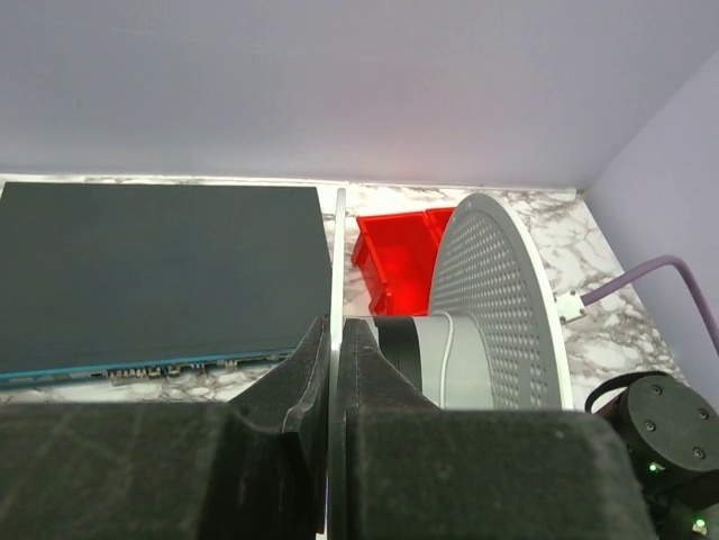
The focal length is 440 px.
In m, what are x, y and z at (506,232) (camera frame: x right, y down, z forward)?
(0.055, -0.016, 0.167)

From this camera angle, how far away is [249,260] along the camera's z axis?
24.77 inches

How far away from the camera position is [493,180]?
913 millimetres

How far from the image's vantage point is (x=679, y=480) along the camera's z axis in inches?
9.95

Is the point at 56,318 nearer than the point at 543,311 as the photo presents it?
No

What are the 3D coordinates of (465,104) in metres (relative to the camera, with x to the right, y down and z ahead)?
(0.173, -0.287, 0.734)

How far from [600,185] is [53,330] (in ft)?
3.391

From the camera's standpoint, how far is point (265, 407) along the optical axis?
7.5cm

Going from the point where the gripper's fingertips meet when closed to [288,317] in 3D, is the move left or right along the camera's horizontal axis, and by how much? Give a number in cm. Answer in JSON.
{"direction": "left", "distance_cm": 9.4}

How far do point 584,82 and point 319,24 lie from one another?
46.5cm

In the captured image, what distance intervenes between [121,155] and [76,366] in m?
0.354

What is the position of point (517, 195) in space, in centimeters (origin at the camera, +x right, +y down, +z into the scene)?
(32.5, -16.8, 92.0)

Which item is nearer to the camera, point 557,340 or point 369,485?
point 369,485

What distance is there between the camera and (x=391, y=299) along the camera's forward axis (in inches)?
24.19

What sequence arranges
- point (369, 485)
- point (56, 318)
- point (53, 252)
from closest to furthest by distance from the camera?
point (369, 485) → point (56, 318) → point (53, 252)

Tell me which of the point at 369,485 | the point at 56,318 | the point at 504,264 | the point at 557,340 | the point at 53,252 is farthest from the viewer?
the point at 53,252

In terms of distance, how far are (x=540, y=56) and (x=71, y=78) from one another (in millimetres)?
678

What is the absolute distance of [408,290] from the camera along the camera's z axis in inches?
28.12

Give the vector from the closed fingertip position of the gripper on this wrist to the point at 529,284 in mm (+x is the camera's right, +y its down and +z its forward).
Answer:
(62, -16, -3)

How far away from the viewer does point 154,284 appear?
57.5cm

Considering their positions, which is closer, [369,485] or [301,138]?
[369,485]

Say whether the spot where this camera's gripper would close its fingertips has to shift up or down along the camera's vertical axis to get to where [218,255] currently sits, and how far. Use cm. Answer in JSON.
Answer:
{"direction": "up", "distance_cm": 4.6}

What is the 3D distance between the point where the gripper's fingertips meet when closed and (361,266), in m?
0.562

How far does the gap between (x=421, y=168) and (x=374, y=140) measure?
126 millimetres

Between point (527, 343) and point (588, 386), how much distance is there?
0.650 meters

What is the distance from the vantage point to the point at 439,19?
60.3cm

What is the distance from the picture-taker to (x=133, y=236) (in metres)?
0.605
